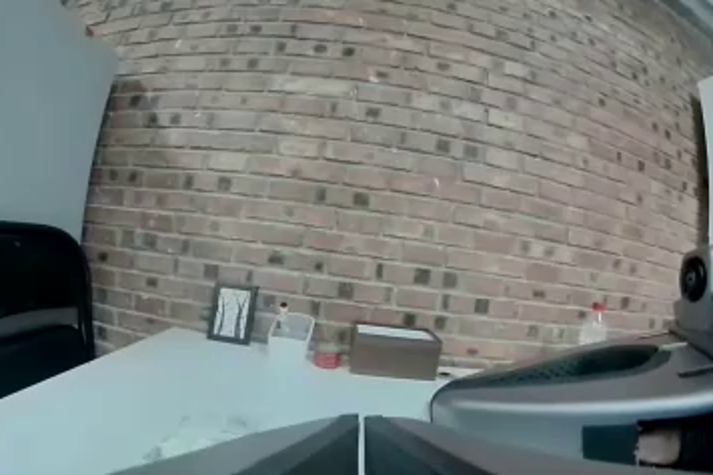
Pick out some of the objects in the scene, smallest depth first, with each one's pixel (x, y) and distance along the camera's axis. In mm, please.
- clear bottle: [593, 331], 640 mm
- brown box: [375, 349], 647 mm
- white container: [291, 333], 732 mm
- black picture frame: [233, 307], 736 mm

